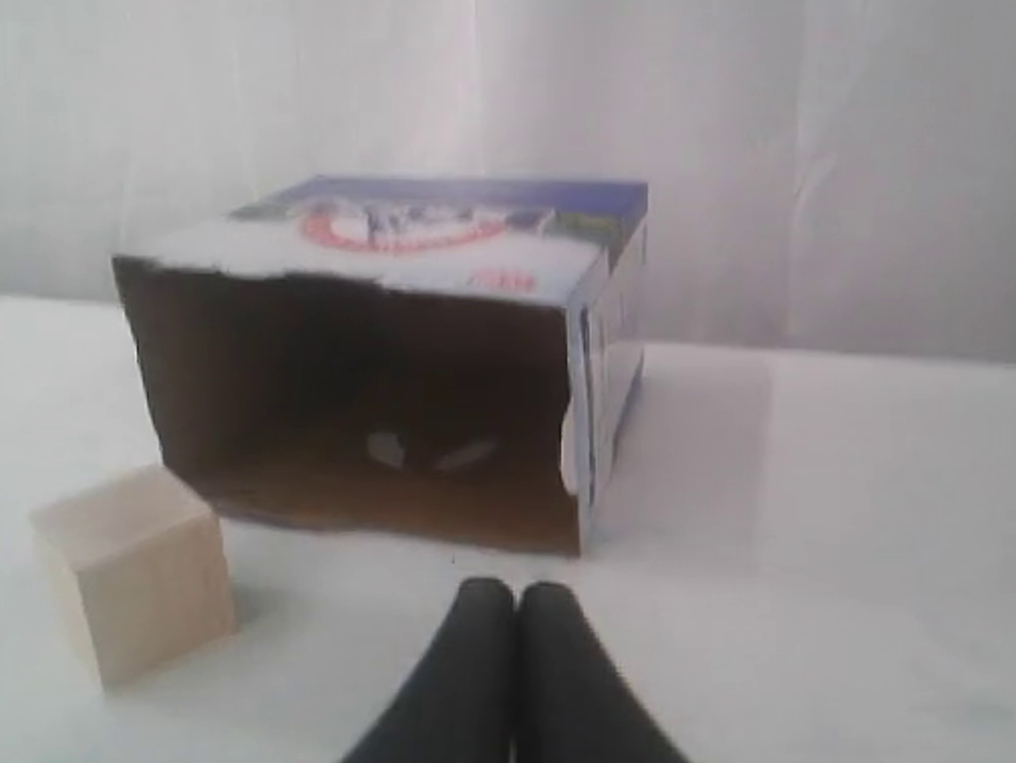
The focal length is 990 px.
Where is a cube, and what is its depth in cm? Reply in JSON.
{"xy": [137, 570], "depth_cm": 41.3}
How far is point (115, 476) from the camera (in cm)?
59.7
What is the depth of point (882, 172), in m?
0.71
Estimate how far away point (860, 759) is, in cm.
36.8
